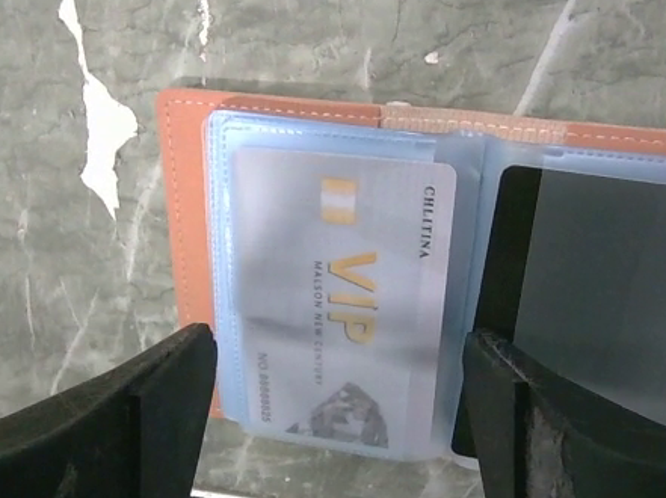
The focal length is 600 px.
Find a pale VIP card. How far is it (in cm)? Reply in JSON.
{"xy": [342, 236], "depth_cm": 14.4}
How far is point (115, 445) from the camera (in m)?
0.090
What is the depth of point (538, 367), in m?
0.111
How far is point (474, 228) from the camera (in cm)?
14.1
